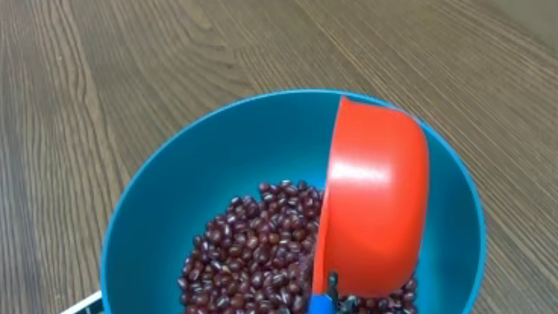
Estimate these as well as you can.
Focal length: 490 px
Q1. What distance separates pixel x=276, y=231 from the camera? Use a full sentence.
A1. Pixel x=276, y=231 is at a depth of 0.269m.

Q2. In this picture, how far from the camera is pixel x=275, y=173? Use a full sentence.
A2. The z-distance from the camera to pixel x=275, y=173 is 0.298m.

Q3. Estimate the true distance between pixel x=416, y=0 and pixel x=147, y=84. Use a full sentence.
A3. The Euclidean distance from pixel x=416, y=0 to pixel x=147, y=84 measures 0.274m.

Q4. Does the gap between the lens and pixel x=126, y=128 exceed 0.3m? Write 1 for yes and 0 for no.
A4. 1

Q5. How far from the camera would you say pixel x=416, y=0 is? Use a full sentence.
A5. Relative to the camera, pixel x=416, y=0 sits at a depth of 0.492m.

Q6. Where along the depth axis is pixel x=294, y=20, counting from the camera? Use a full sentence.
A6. The estimated depth of pixel x=294, y=20 from the camera is 0.495m.

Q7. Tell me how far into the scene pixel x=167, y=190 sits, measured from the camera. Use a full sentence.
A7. From where the picture was taken, pixel x=167, y=190 is about 0.264m away.

